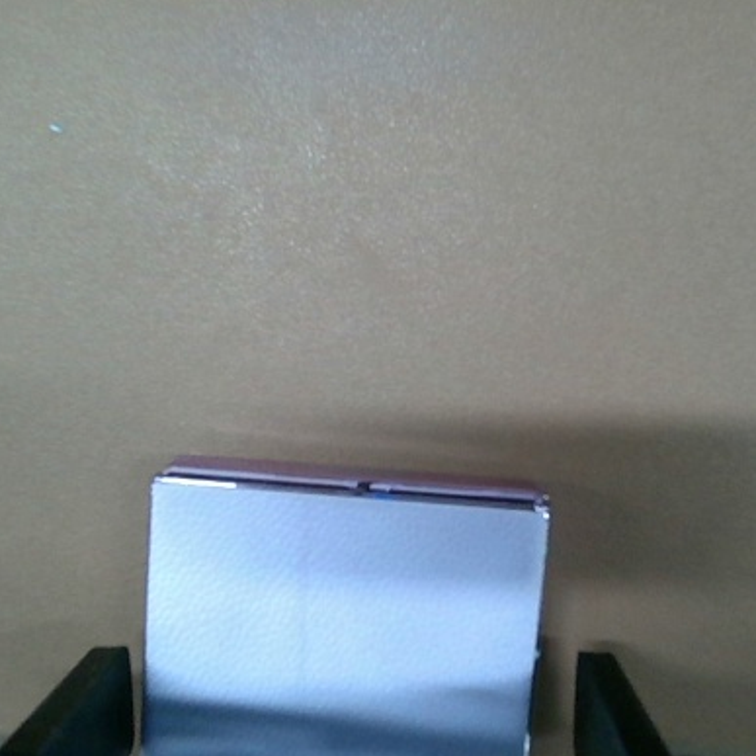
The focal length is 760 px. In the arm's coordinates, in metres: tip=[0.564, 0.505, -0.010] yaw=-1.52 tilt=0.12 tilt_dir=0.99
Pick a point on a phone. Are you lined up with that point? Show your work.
Phone: at (342, 618)
Going straight down, the gripper lands at: (361, 670)
Offset right in the image ~ 0.000 m
Offset up in the image ~ 0.019 m
Image right, in the arm's axes = (cos(yaw), sin(yaw)) = (cos(-1.52), sin(-1.52)) = (0.051, -0.999)
Image up, in the arm's axes = (-sin(yaw), cos(yaw)) = (0.999, 0.051)
Move = offset right * image right + offset up * image up = 0.000 * (0.051, -0.999) + 0.019 * (0.999, 0.051) = (0.019, 0.001) m
Goal = tip + move = (0.564, 0.505) + (0.019, 0.001) = (0.583, 0.506) m
Length of the move = sqrt(0.019**2 + 0.001**2) = 0.019 m
Lined up (within 0.02 m)? 0.019 < 0.02, so yes
